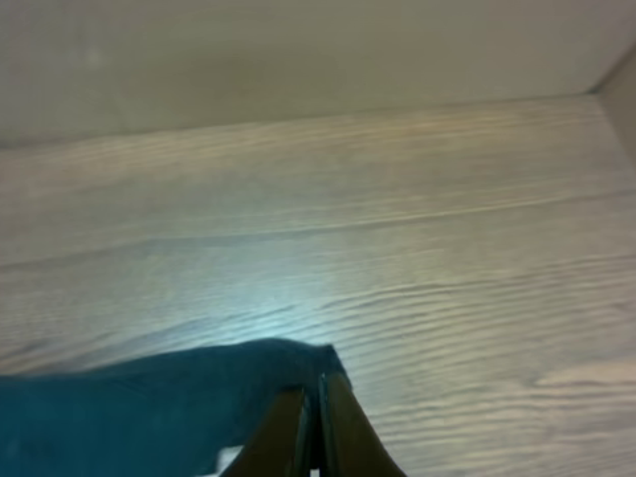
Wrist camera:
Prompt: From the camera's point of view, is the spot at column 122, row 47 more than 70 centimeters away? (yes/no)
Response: No

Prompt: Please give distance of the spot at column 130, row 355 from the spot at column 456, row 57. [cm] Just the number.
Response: 51.1

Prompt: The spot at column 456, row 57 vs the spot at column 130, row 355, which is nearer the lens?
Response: spot at column 130, row 355

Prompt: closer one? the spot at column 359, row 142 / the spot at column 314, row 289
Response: spot at column 314, row 289

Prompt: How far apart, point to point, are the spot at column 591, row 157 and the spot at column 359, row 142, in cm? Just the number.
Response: 32.8

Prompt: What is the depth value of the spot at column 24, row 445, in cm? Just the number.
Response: 38.7

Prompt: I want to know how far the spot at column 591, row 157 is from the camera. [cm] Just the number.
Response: 60.1

